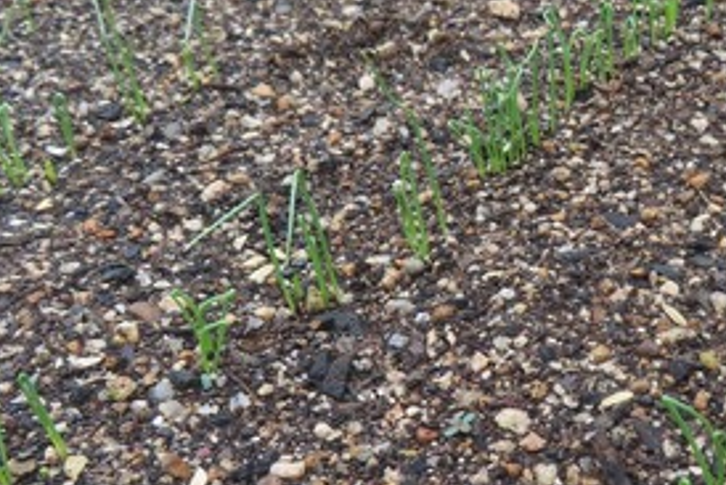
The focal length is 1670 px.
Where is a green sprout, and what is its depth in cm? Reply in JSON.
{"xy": [711, 483], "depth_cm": 50.6}
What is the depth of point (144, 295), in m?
0.61
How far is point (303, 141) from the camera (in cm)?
67.9
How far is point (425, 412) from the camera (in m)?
0.56
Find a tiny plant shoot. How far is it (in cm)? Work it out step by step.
Location: (43, 414)
Opposite edges: (22, 375), (64, 459)
Span in pixels = √((64 - 22)² + (459 - 375)²) = 94 px
Real span ≈ 3.1 cm
Distance = focal length × real span / span in pixels = 1670 × 3.1 / 94 = 55.1 cm
